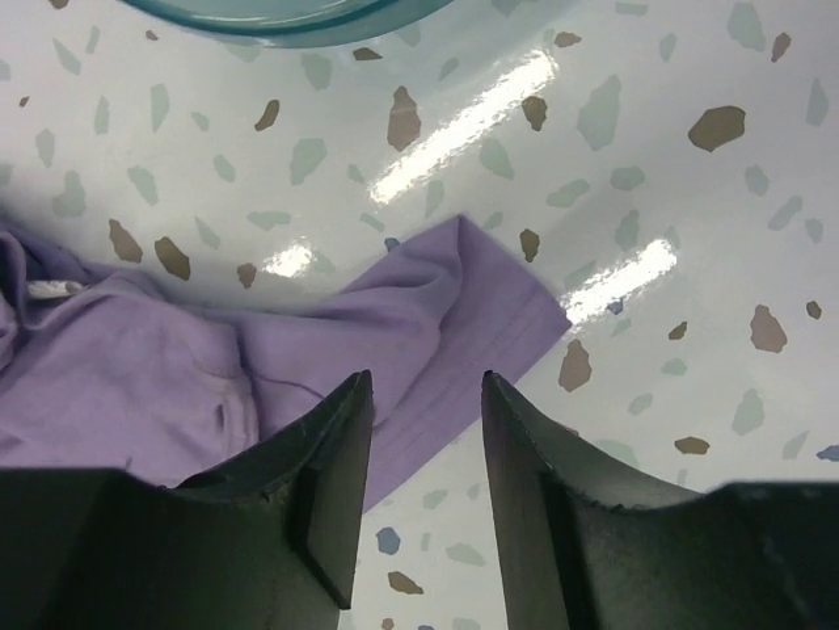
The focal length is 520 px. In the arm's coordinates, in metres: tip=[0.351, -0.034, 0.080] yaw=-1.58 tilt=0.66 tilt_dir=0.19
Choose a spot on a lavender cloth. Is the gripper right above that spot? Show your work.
Lavender cloth: pixel (121, 377)
Going straight down, the gripper lands at: (450, 330)
Offset right in the picture ~ -0.148 m
Offset up in the picture ~ -0.024 m
Picture right, in the arm's axes = (cos(yaw), sin(yaw)) = (cos(-1.58), sin(-1.58)) = (-0.009, -1.000)
Picture up, in the arm's axes = (-sin(yaw), cos(yaw)) = (1.000, -0.009)
Move = offset right * picture right + offset up * picture up = -0.148 * (-0.009, -1.000) + (-0.024) * (1.000, -0.009) = (-0.023, 0.148) m
Goal = tip + move = (0.351, -0.034) + (-0.023, 0.148) = (0.328, 0.114) m
Distance to move = sqrt((-0.023)**2 + 0.148**2) = 0.150 m
Lined up (within 0.02 m)? 0.150 >= 0.02, so no
